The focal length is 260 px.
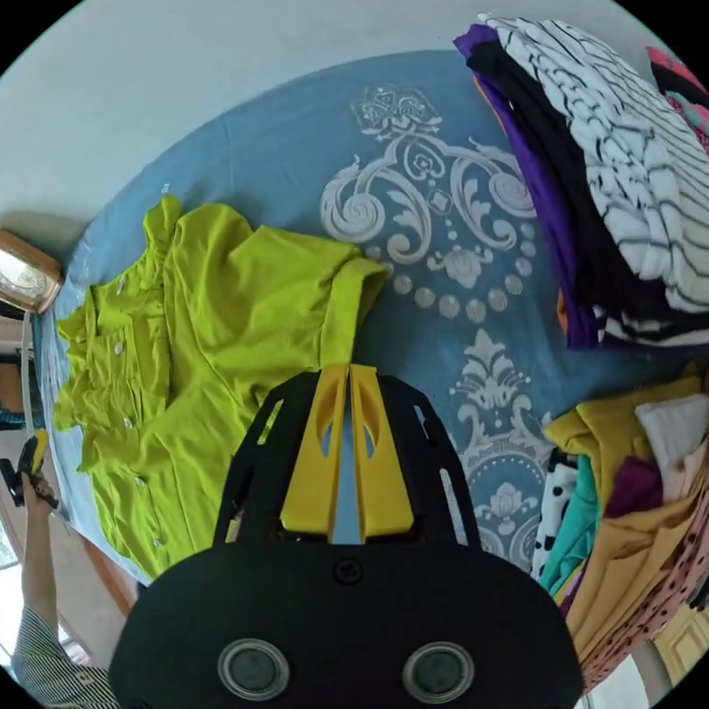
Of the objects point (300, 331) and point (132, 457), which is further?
point (132, 457)

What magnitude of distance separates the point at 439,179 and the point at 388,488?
290 millimetres

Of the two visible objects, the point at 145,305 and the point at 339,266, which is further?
the point at 145,305

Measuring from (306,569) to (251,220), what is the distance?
33.7 cm

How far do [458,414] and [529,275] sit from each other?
5.82 inches

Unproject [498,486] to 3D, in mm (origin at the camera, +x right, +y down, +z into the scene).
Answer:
(138, 122, 200)

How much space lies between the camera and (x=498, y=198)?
0.703 ft

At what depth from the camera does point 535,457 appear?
19.3cm

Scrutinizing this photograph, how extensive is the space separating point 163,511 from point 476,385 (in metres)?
0.505

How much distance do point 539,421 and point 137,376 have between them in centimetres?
54.2

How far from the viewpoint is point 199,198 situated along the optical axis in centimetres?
30.5

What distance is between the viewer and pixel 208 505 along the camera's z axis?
0.917ft

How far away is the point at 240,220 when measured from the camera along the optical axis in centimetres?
27.2

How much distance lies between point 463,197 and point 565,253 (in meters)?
0.118

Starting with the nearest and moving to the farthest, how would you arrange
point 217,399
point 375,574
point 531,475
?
point 375,574 < point 531,475 < point 217,399

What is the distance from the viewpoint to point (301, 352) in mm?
247

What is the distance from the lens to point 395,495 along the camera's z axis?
6.3cm

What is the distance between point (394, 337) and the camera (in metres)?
0.233

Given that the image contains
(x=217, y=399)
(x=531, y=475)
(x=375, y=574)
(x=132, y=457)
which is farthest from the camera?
(x=132, y=457)

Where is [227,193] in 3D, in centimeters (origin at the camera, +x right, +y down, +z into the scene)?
(-17.4, -22.6, 29.1)

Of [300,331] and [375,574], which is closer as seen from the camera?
[375,574]

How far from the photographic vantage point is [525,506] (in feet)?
0.626

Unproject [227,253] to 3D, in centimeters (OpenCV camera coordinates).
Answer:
(-15.0, -12.2, 27.2)
